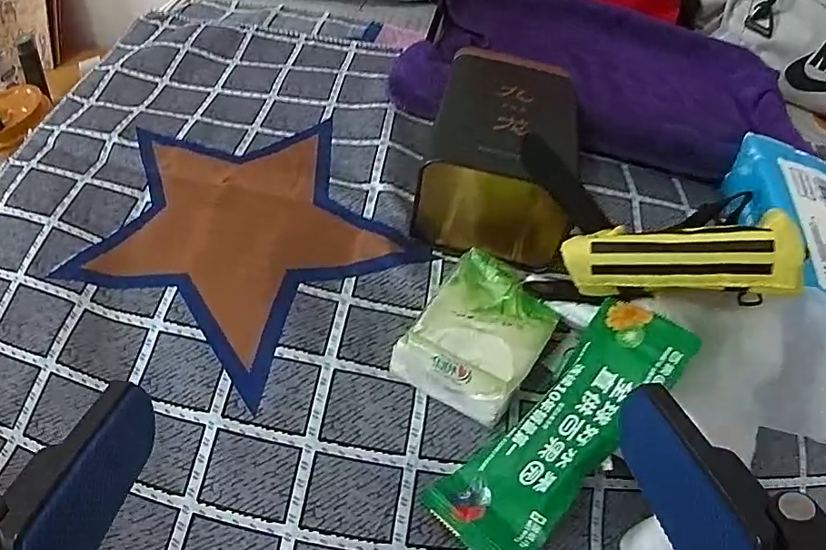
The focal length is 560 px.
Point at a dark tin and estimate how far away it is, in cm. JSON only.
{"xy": [502, 162], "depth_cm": 26.2}
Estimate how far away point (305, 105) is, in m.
0.38
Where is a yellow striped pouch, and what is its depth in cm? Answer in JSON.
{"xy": [683, 266], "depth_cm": 20.1}
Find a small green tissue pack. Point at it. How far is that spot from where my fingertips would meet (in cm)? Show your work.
Where the fingertips would meet: pixel (386, 374), depth: about 13.1 cm
Small green tissue pack: pixel (474, 348), depth: about 23.1 cm
Ahead = object depth - fingertip depth = 23.1 - 13.1 = 10.0 cm
Right of the fingertips: about 3.7 cm
Down from the fingertips: about 1.6 cm
Total distance = sqrt(ahead^2 + right^2 + down^2) = sqrt(10.0^2 + 3.7^2 + 1.6^2) = 10.8 cm
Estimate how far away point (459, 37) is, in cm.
43.4
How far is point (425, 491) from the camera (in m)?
0.21
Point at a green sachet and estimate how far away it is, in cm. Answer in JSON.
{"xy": [565, 447], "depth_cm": 20.1}
